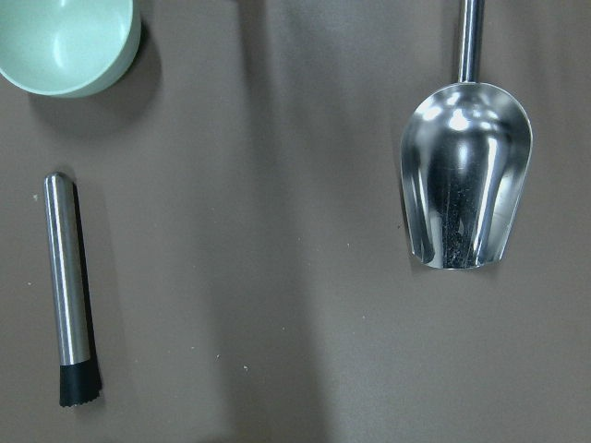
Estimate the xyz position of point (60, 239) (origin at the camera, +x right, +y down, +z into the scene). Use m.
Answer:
(-0.211, 0.017, 0.382)

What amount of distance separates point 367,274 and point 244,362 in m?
0.13

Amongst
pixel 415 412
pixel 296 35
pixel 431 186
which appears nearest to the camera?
pixel 431 186

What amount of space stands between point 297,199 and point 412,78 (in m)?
0.14

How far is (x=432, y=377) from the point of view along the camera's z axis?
1.169 ft

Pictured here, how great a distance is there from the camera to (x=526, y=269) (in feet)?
1.15

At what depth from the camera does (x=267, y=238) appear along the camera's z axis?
0.38m

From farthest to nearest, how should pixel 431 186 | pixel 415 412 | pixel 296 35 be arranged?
1. pixel 296 35
2. pixel 415 412
3. pixel 431 186

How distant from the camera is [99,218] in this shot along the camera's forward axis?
0.40 metres

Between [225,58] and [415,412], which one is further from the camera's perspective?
[225,58]

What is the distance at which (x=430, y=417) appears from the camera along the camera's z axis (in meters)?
0.35

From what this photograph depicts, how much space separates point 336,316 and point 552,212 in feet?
0.65

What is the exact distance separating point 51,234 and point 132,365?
138mm

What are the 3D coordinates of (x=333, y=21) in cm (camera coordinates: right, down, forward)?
(3.3, -17.5, 37.7)

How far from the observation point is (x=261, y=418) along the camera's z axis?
1.222 ft

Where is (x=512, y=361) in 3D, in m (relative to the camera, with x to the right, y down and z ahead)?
(0.177, 0.116, 0.349)

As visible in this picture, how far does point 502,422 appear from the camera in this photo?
0.35 m

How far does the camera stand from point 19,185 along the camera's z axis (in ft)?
1.34

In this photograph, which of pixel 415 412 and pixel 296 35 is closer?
pixel 415 412

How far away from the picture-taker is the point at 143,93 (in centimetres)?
39.6

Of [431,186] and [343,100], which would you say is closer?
[431,186]

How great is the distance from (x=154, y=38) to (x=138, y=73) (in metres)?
0.04

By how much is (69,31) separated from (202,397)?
1.173 feet
